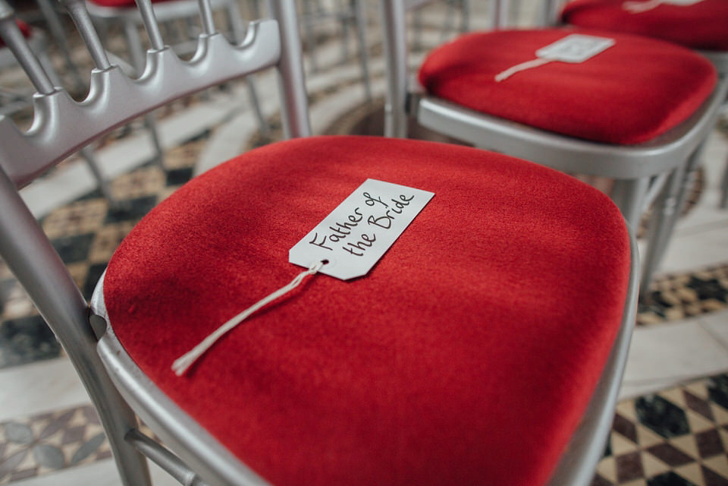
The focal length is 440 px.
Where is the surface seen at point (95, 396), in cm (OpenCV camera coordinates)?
(-22, 13, 37)

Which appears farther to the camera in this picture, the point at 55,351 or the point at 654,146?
the point at 55,351

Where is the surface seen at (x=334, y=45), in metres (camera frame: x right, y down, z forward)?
(-0.17, -1.12, 2.51)

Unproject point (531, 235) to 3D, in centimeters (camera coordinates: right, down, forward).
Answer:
(13, -1, 33)

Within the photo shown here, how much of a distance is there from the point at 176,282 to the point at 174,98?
23 centimetres

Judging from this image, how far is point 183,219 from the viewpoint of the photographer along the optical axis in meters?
0.38

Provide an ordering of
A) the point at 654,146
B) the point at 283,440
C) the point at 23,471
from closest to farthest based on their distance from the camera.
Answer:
1. the point at 283,440
2. the point at 654,146
3. the point at 23,471

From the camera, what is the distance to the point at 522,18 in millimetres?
2939

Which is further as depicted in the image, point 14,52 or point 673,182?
point 673,182

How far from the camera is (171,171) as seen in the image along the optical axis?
4.54 ft

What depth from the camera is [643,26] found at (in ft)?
2.49

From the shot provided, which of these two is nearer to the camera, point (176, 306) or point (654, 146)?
point (176, 306)

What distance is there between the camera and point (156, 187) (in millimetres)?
1308

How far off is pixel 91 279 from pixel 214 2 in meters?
0.81

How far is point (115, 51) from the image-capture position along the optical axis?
2.57m

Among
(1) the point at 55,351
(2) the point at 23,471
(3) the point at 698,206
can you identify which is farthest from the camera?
(3) the point at 698,206

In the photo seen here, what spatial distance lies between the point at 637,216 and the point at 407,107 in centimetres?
33

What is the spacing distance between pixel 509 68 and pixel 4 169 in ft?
1.78

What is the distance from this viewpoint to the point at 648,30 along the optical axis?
2.47ft

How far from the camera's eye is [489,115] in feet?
1.81

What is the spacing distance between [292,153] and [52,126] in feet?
0.69

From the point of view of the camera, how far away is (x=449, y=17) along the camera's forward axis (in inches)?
100

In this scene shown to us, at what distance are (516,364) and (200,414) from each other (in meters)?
0.18
